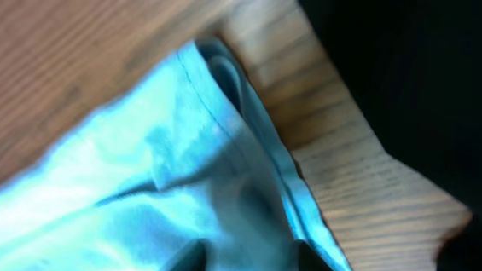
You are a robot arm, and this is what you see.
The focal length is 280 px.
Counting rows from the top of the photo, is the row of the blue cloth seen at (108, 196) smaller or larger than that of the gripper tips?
smaller
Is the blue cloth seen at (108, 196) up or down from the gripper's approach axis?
down
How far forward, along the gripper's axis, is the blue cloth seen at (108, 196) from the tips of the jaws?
71 mm
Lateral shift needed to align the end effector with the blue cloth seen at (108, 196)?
left 88 mm
